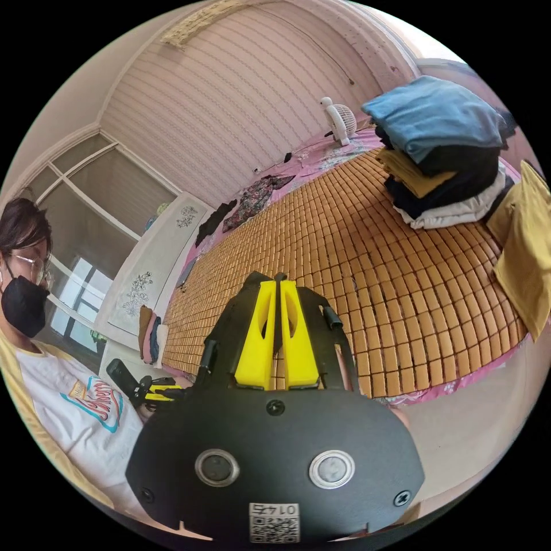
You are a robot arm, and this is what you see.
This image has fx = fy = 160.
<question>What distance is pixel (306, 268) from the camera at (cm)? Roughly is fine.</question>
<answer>38 centimeters or so.</answer>
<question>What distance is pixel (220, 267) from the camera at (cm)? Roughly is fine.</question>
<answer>75 centimeters or so.</answer>
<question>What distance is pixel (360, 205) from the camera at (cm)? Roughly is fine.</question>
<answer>37 centimeters or so.</answer>
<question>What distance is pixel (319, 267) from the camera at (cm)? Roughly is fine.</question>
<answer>36 centimeters or so.</answer>
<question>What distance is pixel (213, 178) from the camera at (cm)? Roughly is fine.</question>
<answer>154 centimeters or so.</answer>
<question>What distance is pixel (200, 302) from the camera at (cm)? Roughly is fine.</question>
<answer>72 centimeters or so.</answer>
